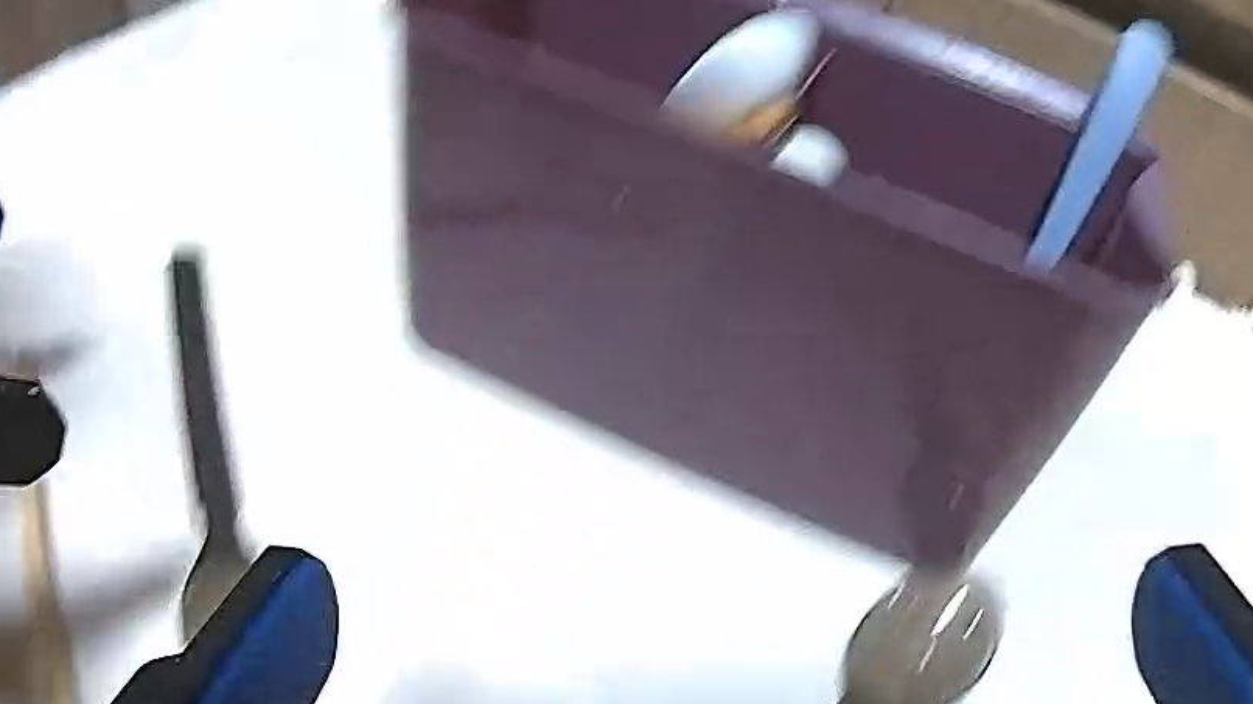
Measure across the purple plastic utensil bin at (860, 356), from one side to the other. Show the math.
Actual size ≈ 13.1 cm
Opposite edges: (650, 449), (842, 4)
Apparent size = √((842 - 650)² + (449 - 4)²) = 485 px
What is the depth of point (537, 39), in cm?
27.4
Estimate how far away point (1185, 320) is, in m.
0.345
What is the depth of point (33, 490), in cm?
19.6
